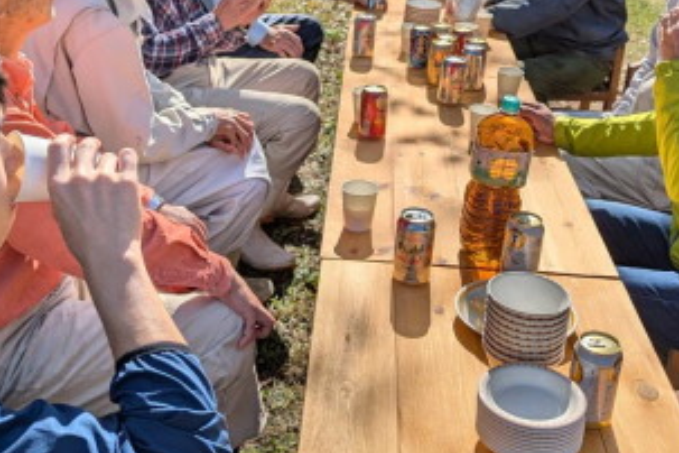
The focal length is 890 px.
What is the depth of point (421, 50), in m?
3.840
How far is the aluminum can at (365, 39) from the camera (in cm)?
394.5
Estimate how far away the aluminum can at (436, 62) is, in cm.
366.0
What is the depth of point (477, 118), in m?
2.839
